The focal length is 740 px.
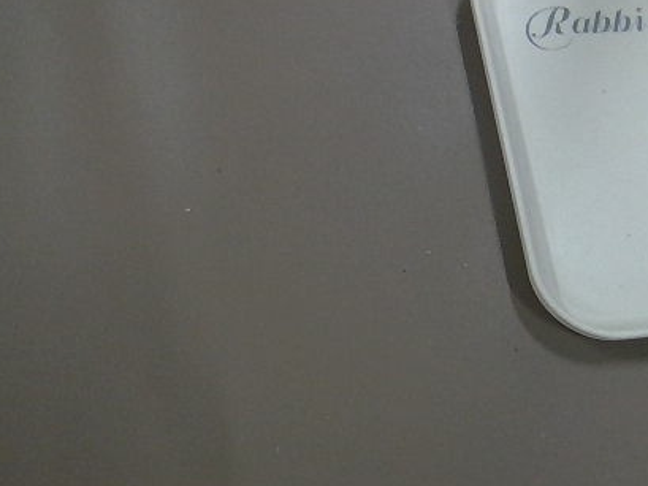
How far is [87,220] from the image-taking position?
0.324m

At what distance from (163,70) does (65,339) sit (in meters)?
0.136

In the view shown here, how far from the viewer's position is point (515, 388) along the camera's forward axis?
30.4cm

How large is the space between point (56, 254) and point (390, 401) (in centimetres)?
15.4

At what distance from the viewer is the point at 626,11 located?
1.262ft

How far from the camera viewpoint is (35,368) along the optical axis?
29.7cm

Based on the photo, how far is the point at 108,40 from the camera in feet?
1.188

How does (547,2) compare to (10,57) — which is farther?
(547,2)

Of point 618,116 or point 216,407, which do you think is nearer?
point 216,407

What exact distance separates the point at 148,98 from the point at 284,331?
12.9 cm

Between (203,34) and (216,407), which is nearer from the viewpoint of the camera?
(216,407)

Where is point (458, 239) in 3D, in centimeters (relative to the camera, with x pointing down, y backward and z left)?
(-0.1, -33.0, -6.1)

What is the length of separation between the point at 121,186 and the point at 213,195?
0.040 meters

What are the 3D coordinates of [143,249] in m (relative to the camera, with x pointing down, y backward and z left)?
(0.003, -0.320, 0.077)

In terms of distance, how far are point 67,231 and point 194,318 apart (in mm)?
68

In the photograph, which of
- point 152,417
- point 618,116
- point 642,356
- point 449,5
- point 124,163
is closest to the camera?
point 152,417

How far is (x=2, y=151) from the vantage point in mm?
336

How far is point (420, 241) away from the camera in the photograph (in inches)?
12.93

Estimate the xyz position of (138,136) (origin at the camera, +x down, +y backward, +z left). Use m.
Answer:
(-0.048, -0.342, 0.084)

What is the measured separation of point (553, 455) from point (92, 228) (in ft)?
0.709

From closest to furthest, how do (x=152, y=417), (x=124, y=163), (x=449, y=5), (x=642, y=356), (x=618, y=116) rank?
(x=152, y=417) → (x=642, y=356) → (x=124, y=163) → (x=618, y=116) → (x=449, y=5)

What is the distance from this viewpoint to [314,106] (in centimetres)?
35.3

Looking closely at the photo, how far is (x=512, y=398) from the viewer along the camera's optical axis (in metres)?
0.302
